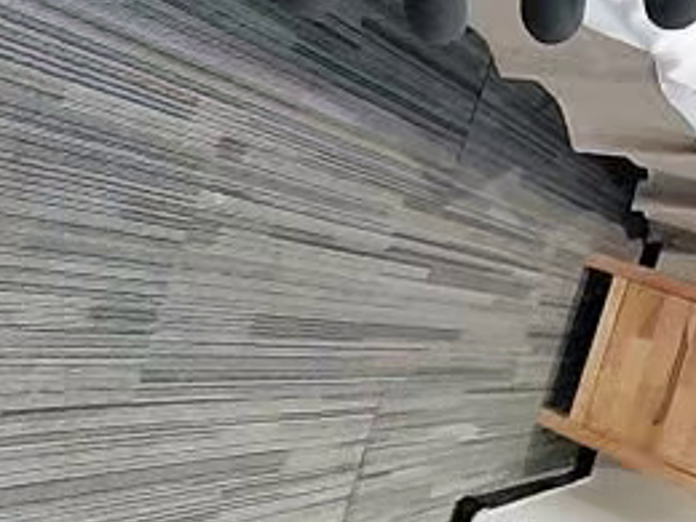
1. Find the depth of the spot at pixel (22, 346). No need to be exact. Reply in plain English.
Around 84cm.
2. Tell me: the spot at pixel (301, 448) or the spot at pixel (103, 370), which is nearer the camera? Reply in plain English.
The spot at pixel (103, 370) is in front.
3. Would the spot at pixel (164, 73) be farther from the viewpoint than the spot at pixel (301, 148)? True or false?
false
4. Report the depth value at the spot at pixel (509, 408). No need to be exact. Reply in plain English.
About 145cm.
